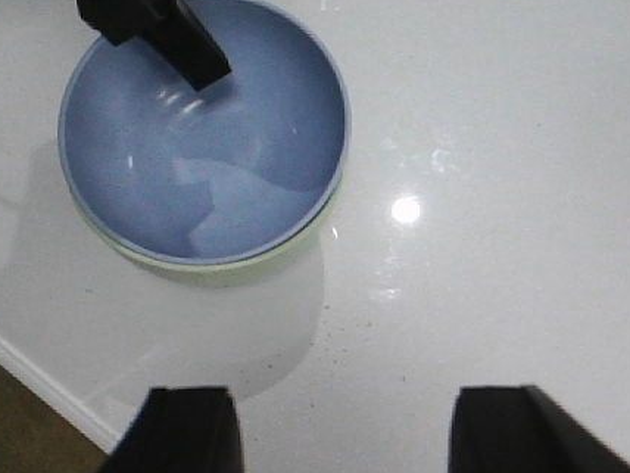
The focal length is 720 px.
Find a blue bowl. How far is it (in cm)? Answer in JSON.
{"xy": [190, 179], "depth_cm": 38.2}
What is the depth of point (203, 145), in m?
0.387
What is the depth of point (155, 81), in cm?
37.3
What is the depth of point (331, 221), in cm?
40.0
